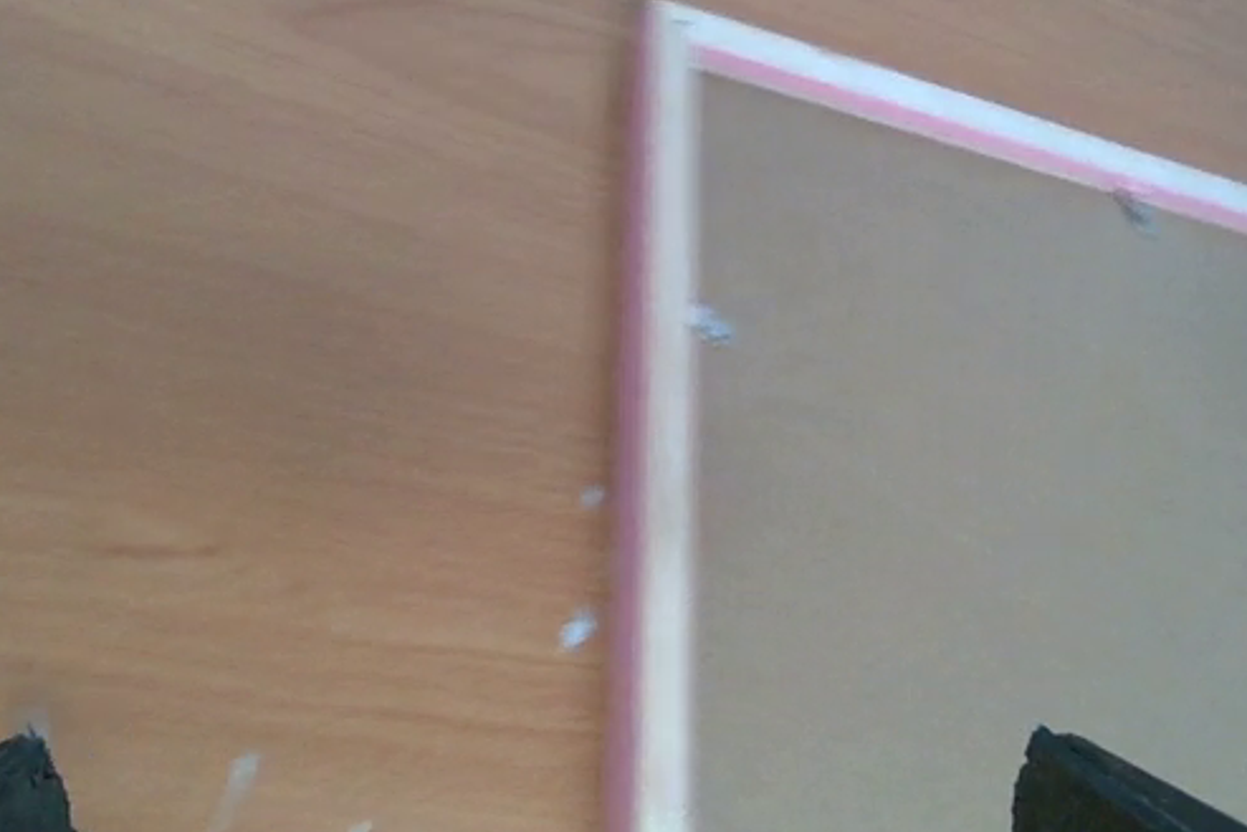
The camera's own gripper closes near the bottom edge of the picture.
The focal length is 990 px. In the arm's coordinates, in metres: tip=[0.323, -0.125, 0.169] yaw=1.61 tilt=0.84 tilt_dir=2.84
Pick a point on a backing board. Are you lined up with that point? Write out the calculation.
Backing board: at (997, 474)
Where the gripper would land if lowered vertically: (307, 794)
Offset right in the picture ≈ 0.224 m
Offset up in the picture ≈ 0.101 m
Picture right, in the arm's axes = (cos(yaw), sin(yaw)) = (cos(1.61), sin(1.61)) = (-0.039, 0.999)
Picture up, in the arm's axes = (-sin(yaw), cos(yaw)) = (-0.999, -0.039)
Move = offset right * picture right + offset up * picture up = 0.224 * (-0.039, 0.999) + 0.101 * (-0.999, -0.039) = (-0.110, 0.220) m
Target = tip + move = (0.323, -0.125) + (-0.110, 0.220) = (0.213, 0.095) m
Length of the move = sqrt((-0.110)^2 + 0.220^2) = 0.246 m
Lined up (within 0.02 m)? 0.246 >= 0.02, so no
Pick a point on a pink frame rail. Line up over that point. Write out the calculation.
Pink frame rail: at (689, 44)
Where the gripper would land if lowered vertically: (307, 794)
Offset right in the picture ≈ 0.114 m
Offset up in the picture ≈ 0.248 m
Picture right, in the arm's axes = (cos(yaw), sin(yaw)) = (cos(1.61), sin(1.61)) = (-0.039, 0.999)
Picture up, in the arm's axes = (-sin(yaw), cos(yaw)) = (-0.999, -0.039)
Move = offset right * picture right + offset up * picture up = 0.114 * (-0.039, 0.999) + 0.248 * (-0.999, -0.039) = (-0.252, 0.104) m
Target = tip + move = (0.323, -0.125) + (-0.252, 0.104) = (0.071, -0.021) m
Length of the move = sqrt((-0.252)^2 + 0.104^2) = 0.273 m
Lined up already (within 0.02 m)? 0.273 >= 0.02, so no
